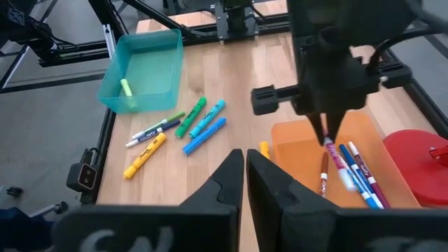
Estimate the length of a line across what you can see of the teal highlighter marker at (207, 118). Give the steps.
Physical span ≈ 12.2 cm
Opposite edges: (190, 137), (224, 100)
Span in the image = √((224 - 190)² + (137 - 100)²) = 50 px
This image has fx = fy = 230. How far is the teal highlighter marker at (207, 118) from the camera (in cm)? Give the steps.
Distance = focal length × physical span / span in the image = 230 × 12.2 / 50 = 56.1 cm
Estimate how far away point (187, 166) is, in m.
0.486
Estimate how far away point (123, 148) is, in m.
0.529
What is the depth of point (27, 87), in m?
2.045
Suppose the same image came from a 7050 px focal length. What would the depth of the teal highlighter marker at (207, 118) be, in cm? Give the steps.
Distance = focal length × physical span / span in the image = 7050 × 12.2 / 50 = 1720.2 cm
